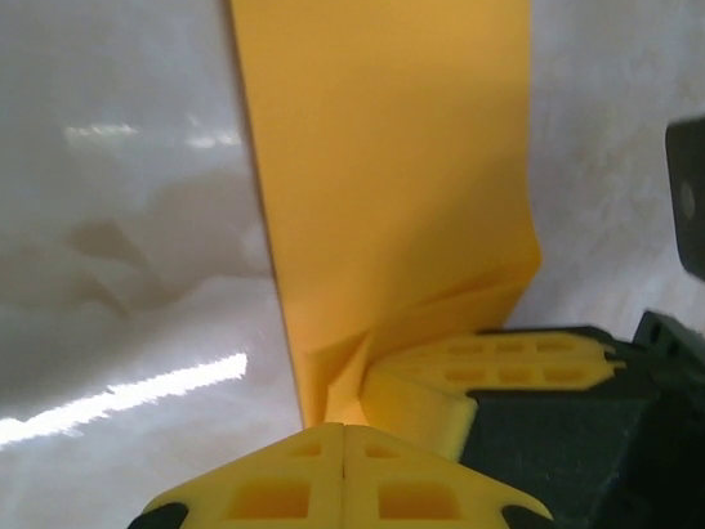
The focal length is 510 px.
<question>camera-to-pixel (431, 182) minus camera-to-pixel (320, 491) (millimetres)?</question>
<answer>In this image, pixel (431, 182) is behind pixel (320, 491) by roughly 77 mm.</answer>
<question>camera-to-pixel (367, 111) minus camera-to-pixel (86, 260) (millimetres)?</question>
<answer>In this image, pixel (367, 111) is behind pixel (86, 260) by roughly 29 mm.</answer>
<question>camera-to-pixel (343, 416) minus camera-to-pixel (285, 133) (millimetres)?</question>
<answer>In this image, pixel (343, 416) is behind pixel (285, 133) by roughly 30 mm.</answer>
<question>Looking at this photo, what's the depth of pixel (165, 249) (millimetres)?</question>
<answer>Pixel (165, 249) appears at a camera distance of 105 mm.</answer>
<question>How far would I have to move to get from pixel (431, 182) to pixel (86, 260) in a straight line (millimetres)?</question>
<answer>A straight line from pixel (431, 182) to pixel (86, 260) would be 90 mm long.</answer>
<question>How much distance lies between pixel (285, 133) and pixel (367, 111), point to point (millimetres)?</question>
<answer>The distance separating pixel (285, 133) and pixel (367, 111) is roughly 24 mm.</answer>
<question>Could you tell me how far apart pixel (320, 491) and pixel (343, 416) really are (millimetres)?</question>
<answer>Straight-line distance, pixel (320, 491) to pixel (343, 416): 79 mm.</answer>
